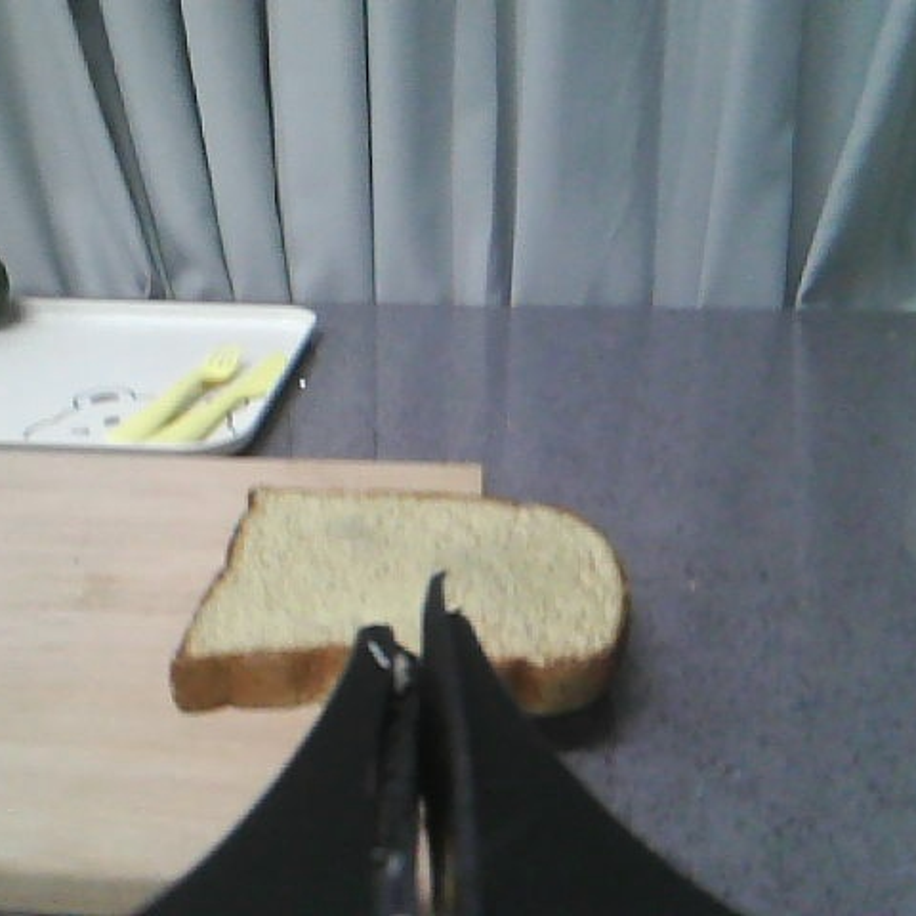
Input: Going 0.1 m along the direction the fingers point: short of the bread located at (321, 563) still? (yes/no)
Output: Yes
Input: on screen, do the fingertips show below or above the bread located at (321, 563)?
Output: In the image, the fingertips are below the bread located at (321, 563).
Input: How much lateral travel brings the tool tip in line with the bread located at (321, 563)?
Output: Estimate: 1.2 in left.
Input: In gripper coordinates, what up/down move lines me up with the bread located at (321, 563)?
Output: The gripper should go 3.5 in down.
